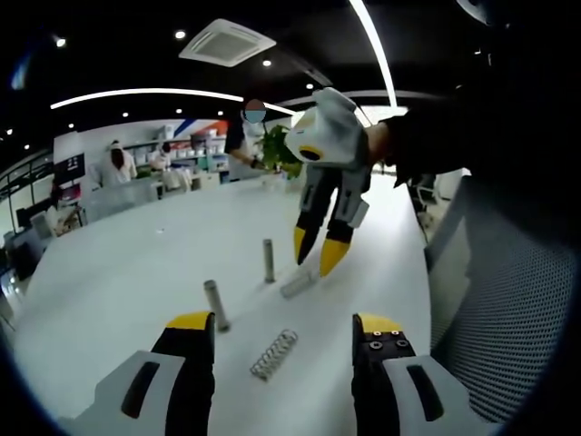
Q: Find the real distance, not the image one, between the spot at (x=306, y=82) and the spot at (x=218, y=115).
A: 2559 mm
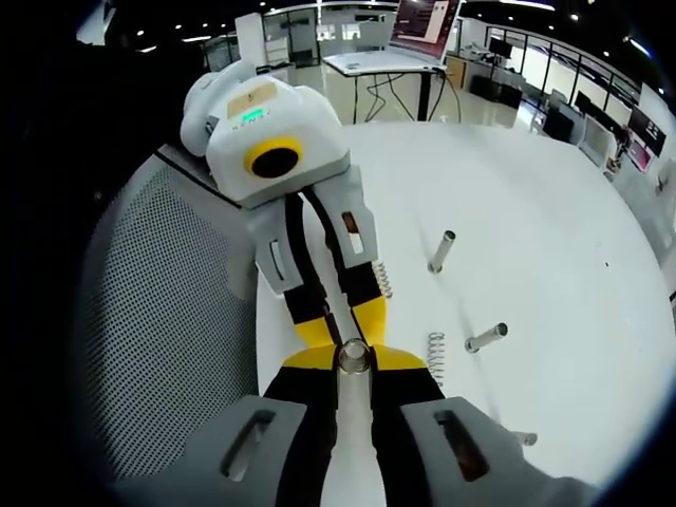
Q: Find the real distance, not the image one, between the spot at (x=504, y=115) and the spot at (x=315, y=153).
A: 4413 mm
